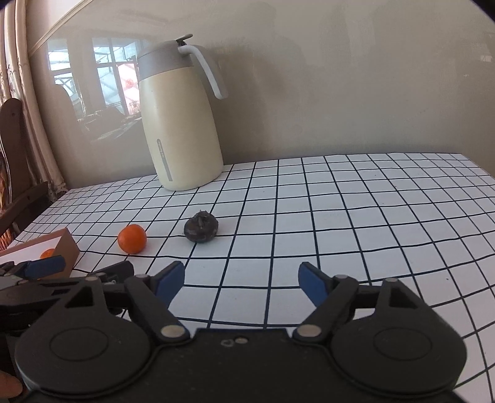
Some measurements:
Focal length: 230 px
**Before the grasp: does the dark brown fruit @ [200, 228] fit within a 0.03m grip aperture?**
no

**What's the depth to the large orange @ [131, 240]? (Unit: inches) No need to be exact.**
Close to 10in.

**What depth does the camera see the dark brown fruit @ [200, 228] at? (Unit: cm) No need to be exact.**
Its depth is about 27cm.

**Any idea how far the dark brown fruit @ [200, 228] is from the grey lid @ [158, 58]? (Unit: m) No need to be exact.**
Best guess: 0.29m.

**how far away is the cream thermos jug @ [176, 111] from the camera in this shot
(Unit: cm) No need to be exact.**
About 35cm from the camera.

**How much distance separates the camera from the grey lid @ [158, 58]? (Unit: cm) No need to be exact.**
Estimated at 30cm.

